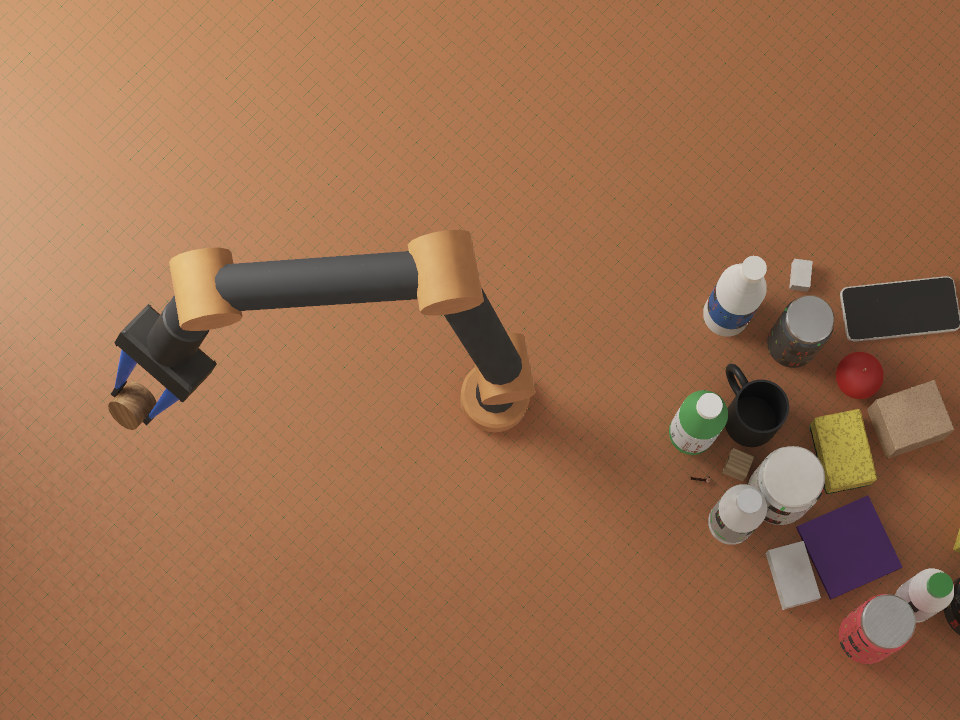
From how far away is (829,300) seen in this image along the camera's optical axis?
3.597m

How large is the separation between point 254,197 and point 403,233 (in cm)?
19.6

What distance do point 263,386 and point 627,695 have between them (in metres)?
0.598

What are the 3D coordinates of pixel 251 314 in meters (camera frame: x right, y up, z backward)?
(-0.290, 0.058, -3.548)

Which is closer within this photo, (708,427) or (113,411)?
(113,411)

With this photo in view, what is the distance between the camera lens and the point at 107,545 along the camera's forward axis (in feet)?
11.390

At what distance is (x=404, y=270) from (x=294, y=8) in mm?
892

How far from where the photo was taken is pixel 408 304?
140.28 inches

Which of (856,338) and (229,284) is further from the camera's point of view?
(856,338)

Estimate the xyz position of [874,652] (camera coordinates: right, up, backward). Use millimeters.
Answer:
(478, -354, -3389)

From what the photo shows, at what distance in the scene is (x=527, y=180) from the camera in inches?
142.10

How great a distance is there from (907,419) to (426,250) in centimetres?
91.1

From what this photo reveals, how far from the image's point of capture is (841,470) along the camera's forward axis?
11.505ft

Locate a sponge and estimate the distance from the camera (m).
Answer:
(843, 451), 3.512 m

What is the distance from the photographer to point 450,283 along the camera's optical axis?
2824 mm

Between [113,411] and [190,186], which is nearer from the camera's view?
[113,411]

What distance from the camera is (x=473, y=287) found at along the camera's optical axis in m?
2.834

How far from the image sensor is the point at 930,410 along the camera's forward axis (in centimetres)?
350.9
